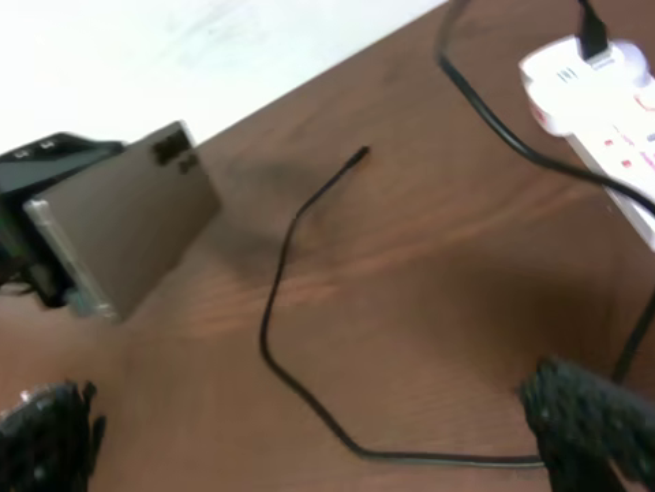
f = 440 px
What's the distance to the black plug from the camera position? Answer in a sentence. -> Measured from the camera, the black plug is 0.291 m away.
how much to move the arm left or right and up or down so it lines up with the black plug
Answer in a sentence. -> Centering the claw on the black plug means moving it 0.197 m right and 0.078 m up.
